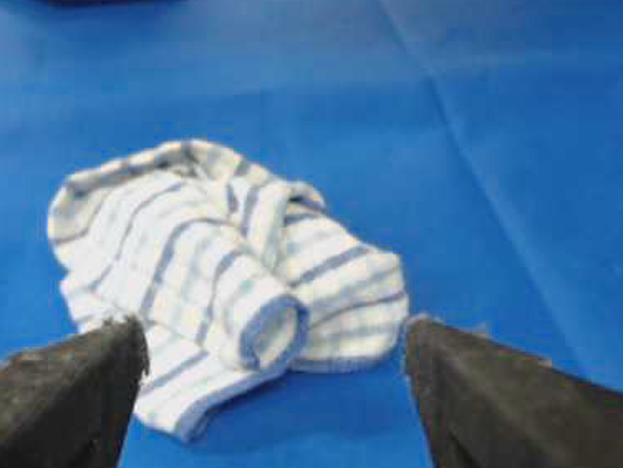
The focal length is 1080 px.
How far back from the lens is the towel near (221, 271) in centimeters? Reply in plain English.
Answer: The estimated depth of the towel near (221, 271) from the camera is 40.8 centimetres.
How far back from the lens is the spot at (285, 397) in centimeters? Reply in plain English.
Answer: The estimated depth of the spot at (285, 397) from the camera is 43.3 centimetres.
How far back from the lens is the spot at (255, 387) in centimeters? Reply in plain English.
Answer: The estimated depth of the spot at (255, 387) from the camera is 43.7 centimetres.
How far back from the lens is the spot at (279, 146) in centimeters? Reply in plain English.
Answer: The estimated depth of the spot at (279, 146) from the camera is 58.4 centimetres.
How far back from the lens is the spot at (310, 337) in centimeters? Reply in plain English.
Answer: The estimated depth of the spot at (310, 337) from the camera is 44.0 centimetres.
How far back from the lens is the spot at (522, 50) in centimeters? Reply in plain English.
Answer: The estimated depth of the spot at (522, 50) from the camera is 67.1 centimetres.
Which object, the spot at (476, 299) or the spot at (400, 178), has more distance to the camera? Reply in plain English.
Answer: Of the spot at (476, 299) and the spot at (400, 178), the camera is farther from the spot at (400, 178).
